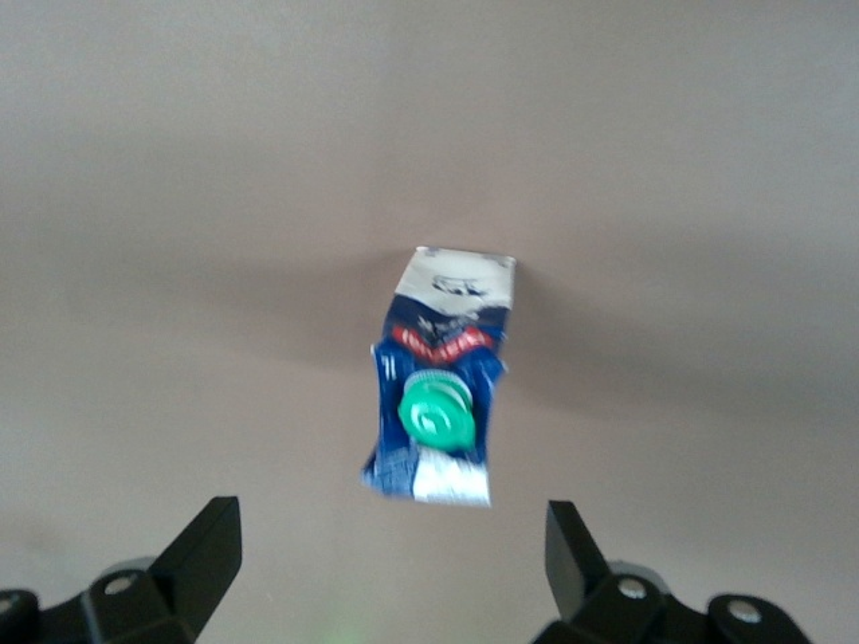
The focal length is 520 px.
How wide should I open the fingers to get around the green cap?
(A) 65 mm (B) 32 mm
B
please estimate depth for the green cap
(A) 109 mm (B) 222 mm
B
